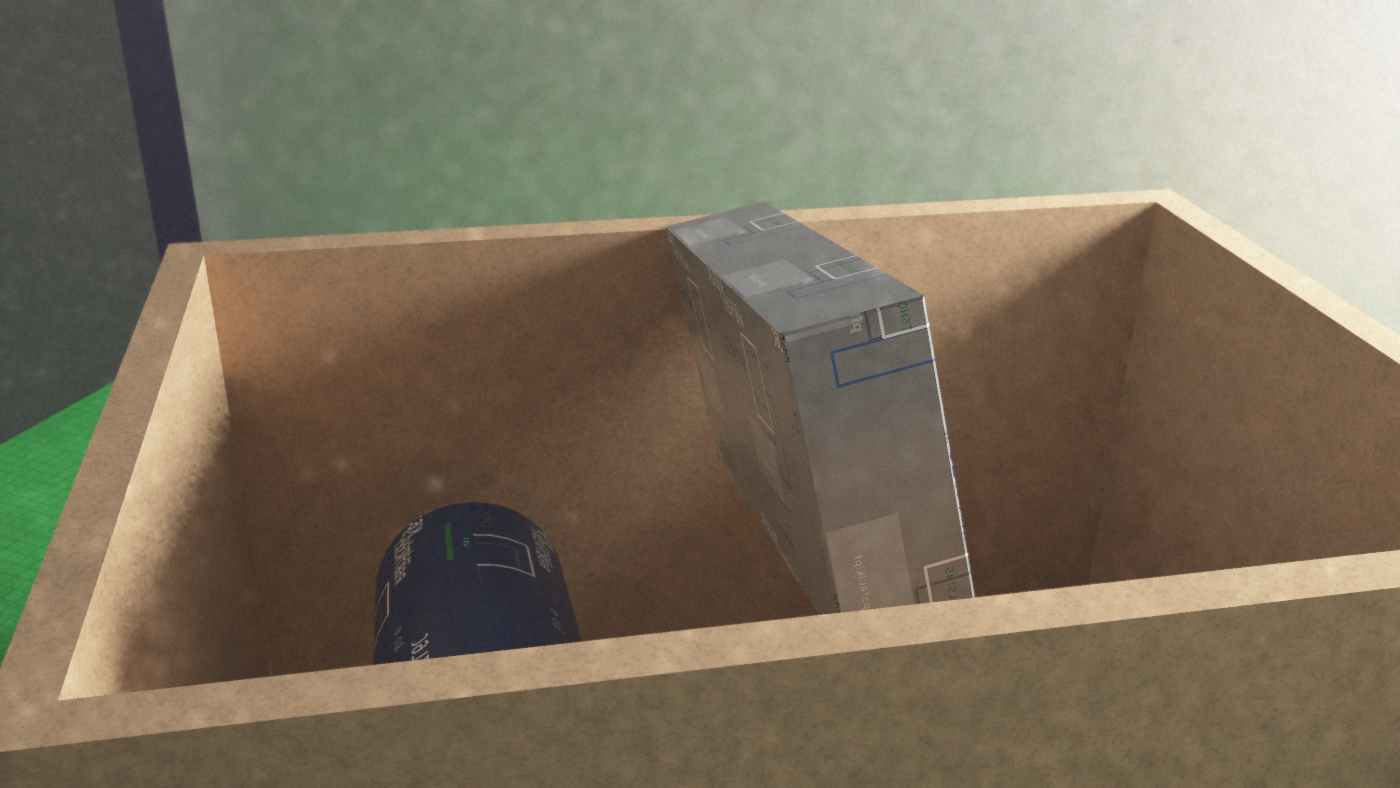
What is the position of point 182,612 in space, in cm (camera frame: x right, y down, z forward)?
(-14.5, 6.1, 37.9)

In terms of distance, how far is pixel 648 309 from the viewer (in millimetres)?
504

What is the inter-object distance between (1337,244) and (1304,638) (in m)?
0.412

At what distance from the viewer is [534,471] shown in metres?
0.526

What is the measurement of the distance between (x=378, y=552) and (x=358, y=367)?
0.080 meters

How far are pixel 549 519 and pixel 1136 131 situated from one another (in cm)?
35.2

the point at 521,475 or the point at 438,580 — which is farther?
the point at 521,475

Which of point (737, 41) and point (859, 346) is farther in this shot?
point (737, 41)

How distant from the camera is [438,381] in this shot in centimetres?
50.0

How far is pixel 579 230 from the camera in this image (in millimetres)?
489

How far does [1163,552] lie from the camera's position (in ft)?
1.779

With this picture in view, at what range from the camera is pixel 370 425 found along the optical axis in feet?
1.649

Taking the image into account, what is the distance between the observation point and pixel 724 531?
0.556 metres

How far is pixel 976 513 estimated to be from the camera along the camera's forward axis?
578 millimetres

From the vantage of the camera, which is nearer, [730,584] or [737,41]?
[730,584]

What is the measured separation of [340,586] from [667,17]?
0.368 meters

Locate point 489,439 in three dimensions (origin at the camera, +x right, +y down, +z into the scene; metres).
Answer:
(-0.080, 0.017, 0.515)

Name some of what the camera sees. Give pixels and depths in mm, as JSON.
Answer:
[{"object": "box", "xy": [824, 408], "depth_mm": 339}]
